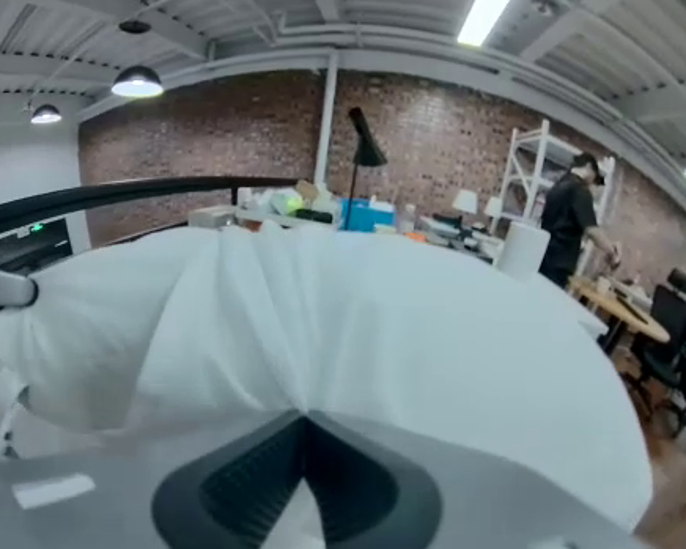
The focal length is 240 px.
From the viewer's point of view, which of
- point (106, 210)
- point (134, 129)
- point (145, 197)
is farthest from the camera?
point (106, 210)

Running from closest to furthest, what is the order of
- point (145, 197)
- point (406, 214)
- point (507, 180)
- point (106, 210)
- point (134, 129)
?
point (145, 197) → point (406, 214) → point (507, 180) → point (134, 129) → point (106, 210)

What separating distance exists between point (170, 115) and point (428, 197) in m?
3.866

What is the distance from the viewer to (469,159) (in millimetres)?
2483

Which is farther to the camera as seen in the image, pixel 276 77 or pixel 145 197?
pixel 276 77

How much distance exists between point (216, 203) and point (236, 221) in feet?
8.492

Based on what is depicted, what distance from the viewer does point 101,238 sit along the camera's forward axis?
3676mm

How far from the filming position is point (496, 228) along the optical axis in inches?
103.32

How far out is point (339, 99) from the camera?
2.479 metres

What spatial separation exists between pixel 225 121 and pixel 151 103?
1.623m

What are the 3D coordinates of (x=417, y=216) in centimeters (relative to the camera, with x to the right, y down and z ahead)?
(88.1, -68.4, 277.1)

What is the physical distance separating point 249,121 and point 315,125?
0.892 metres

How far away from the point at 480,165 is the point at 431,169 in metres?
0.569

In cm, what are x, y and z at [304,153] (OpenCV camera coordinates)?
(-43.5, -149.4, 274.7)

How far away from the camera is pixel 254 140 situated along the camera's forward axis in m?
2.755

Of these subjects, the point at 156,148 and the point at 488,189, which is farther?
the point at 156,148

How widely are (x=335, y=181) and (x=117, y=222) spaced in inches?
175.21

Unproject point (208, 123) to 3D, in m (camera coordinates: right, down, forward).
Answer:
(-1.787, -2.177, 2.719)

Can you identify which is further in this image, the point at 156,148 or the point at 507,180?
the point at 156,148

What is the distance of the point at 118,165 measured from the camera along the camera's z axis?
10.098 feet

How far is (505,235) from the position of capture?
2617 mm

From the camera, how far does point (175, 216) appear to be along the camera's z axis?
3245 mm

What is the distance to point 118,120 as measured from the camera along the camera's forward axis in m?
2.774
